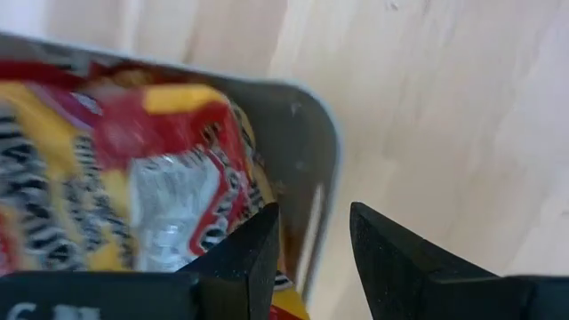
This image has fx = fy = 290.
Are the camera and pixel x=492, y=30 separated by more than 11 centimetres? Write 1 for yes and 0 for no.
1
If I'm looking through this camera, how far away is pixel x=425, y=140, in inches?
7.0 inches
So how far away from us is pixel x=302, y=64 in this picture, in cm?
17.3 centimetres
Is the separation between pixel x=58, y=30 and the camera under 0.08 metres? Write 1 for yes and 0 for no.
0
